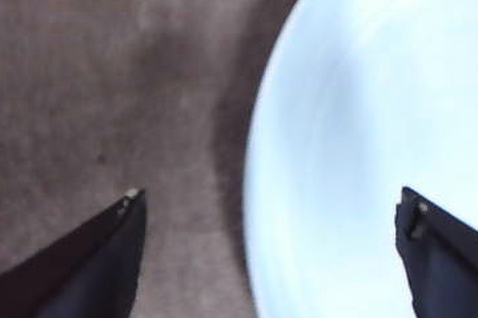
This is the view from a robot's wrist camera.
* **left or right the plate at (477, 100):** right
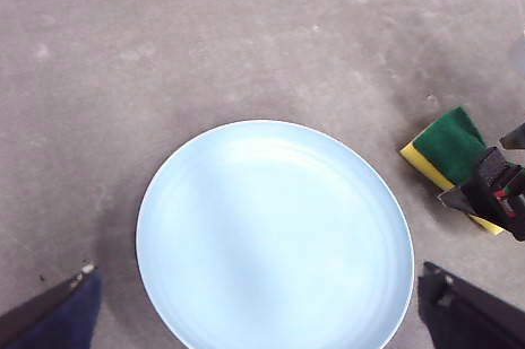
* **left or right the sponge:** right
